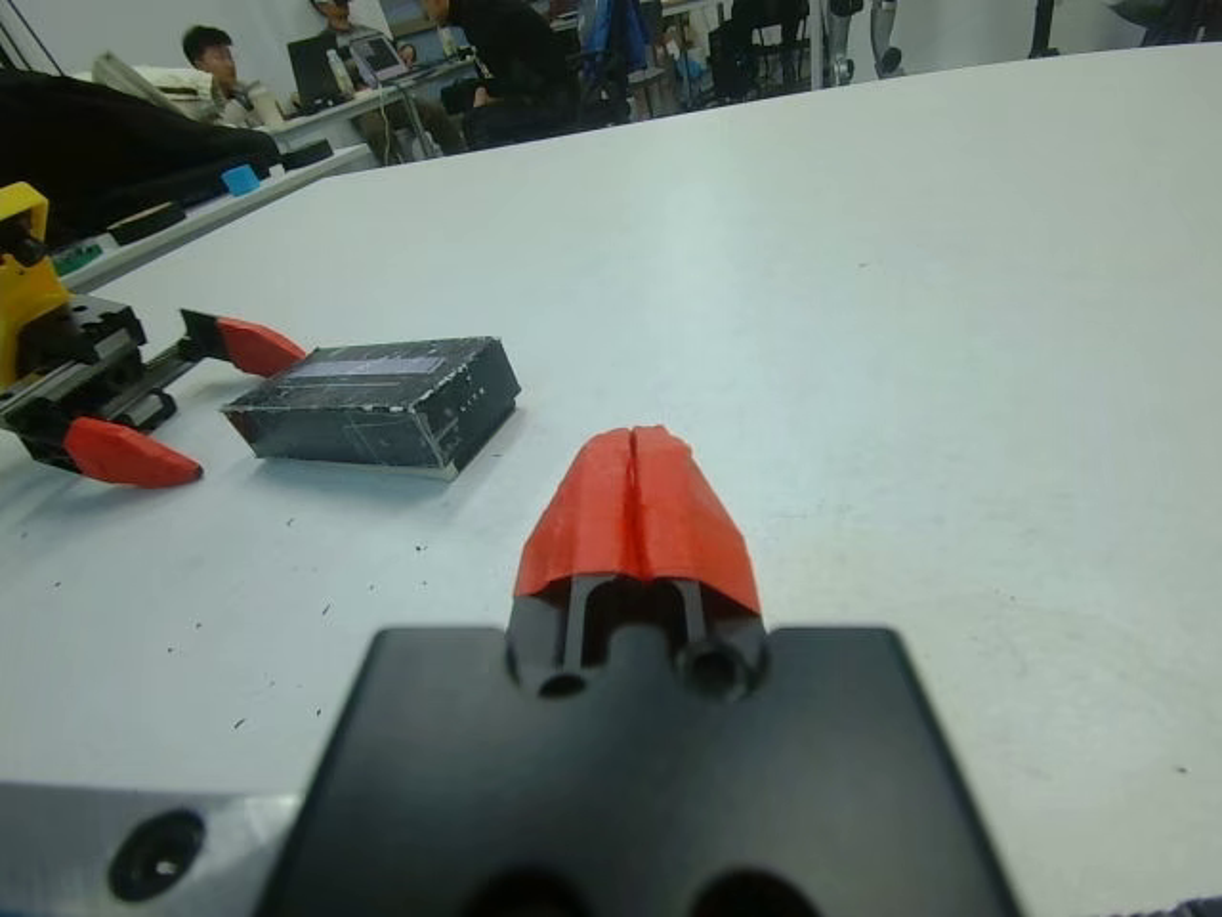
### From the image, estimate how long the box at pixel (417, 405) really is.
124mm.

### What's the depth of the box at pixel (417, 405) in this frame?
185mm.

